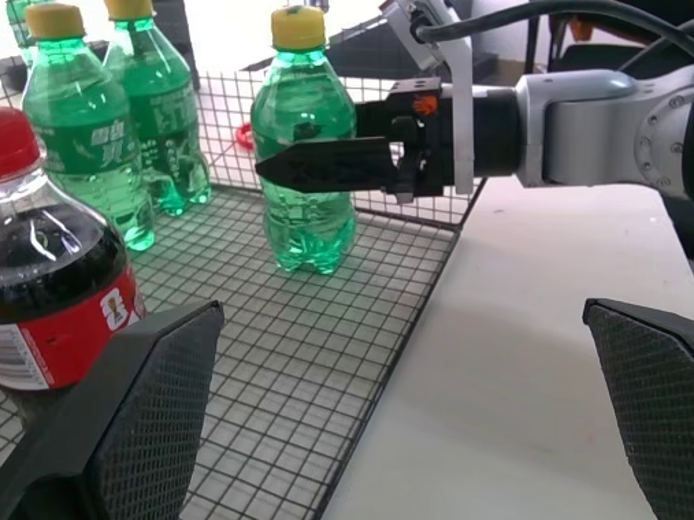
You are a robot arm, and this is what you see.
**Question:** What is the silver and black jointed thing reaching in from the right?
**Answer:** A robot arm with a gripper

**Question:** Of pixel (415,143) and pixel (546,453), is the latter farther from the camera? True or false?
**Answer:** false

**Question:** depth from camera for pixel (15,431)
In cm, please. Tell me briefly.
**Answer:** About 25.7 centimeters.

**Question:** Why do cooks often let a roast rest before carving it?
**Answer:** Resting helps the meat hold on to its juices when it is cut.

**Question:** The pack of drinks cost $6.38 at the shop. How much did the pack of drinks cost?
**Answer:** $6.38

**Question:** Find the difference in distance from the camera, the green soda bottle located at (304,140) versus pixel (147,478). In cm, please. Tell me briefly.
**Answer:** Around 21.5 centimeters deeper.

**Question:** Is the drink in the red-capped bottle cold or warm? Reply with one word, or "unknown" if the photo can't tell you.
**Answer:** Unknown

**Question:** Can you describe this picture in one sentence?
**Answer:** A robot arm's gripper is at a green bottle with a yellow cap in a black wire mesh basket, with more bottles to the left and a white surface to the right.

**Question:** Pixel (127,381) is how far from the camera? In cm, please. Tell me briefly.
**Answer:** Depth: 6.8 centimeters.

